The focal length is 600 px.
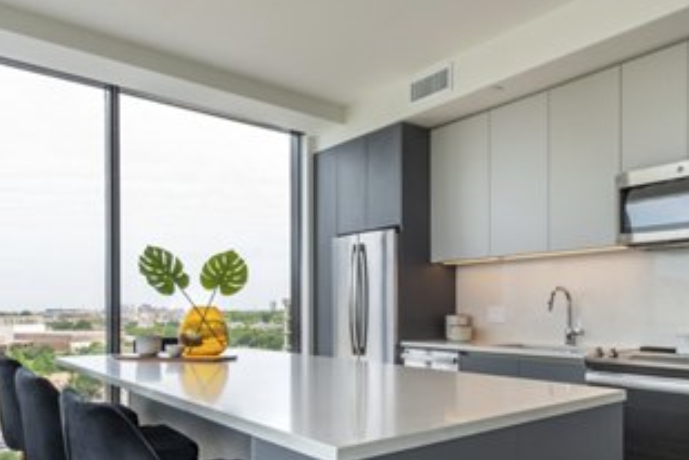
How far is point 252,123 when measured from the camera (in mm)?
5363

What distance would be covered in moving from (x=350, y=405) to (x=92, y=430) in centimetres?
57

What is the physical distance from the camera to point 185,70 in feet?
14.5

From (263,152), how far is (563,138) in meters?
2.72

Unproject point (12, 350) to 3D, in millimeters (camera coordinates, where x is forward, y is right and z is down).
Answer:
(4145, -2081, 794)

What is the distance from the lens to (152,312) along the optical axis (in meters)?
4.64

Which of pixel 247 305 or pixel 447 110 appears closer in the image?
pixel 447 110

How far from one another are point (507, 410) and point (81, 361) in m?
2.09

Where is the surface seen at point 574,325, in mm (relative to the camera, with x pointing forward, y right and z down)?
(3731, 1515, 624)

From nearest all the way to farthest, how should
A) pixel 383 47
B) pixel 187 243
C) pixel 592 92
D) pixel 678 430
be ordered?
pixel 678 430 → pixel 592 92 → pixel 383 47 → pixel 187 243

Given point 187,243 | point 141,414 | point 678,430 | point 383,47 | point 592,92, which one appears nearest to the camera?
point 678,430

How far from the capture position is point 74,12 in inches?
151

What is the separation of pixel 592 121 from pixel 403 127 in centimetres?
152

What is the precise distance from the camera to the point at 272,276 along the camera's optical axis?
536 centimetres

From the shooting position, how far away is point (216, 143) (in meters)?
5.20

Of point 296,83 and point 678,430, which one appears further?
point 296,83

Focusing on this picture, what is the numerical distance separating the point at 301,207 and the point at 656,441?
12.1 ft

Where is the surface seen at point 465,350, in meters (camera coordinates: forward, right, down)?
(3.80, 0.80, 0.79)

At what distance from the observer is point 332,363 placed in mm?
2589

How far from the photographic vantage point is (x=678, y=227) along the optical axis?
9.39 feet

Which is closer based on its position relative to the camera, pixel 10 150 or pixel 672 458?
pixel 672 458

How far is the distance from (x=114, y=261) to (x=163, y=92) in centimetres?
125

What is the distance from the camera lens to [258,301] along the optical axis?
206 inches
